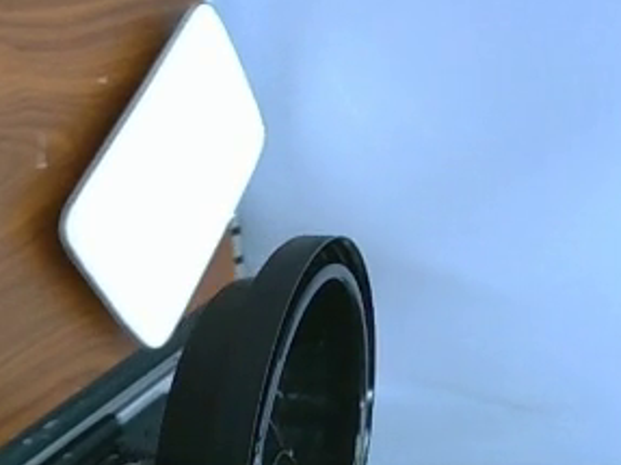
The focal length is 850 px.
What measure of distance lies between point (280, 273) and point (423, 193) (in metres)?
0.623

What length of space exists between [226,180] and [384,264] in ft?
0.603

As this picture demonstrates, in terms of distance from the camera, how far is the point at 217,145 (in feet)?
2.296

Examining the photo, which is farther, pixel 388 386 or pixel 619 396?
pixel 388 386

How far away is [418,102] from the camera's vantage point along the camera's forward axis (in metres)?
0.747

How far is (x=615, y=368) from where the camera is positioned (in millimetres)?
743

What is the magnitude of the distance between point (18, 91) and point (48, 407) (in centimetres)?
21.5

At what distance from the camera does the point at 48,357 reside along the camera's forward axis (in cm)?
56.9

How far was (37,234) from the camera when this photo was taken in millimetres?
556

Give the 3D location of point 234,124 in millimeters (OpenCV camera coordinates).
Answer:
(-65, -90, 720)

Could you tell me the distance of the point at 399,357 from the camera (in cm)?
82.9

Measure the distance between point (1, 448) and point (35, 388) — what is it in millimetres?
47

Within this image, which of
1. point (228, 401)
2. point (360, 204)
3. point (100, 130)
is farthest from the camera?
point (360, 204)

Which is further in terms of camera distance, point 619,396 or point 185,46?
point 619,396

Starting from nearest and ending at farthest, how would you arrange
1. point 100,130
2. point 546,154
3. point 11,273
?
point 11,273
point 100,130
point 546,154

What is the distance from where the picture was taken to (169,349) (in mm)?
710

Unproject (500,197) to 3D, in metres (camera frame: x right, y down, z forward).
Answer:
(0.162, -0.028, 0.742)

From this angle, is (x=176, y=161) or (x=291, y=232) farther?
(x=291, y=232)

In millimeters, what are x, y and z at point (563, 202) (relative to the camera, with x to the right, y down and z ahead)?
(208, -24, 720)

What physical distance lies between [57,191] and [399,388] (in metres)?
0.417

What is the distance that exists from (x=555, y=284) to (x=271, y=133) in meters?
0.294

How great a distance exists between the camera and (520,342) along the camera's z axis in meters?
0.772

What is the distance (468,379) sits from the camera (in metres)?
0.805
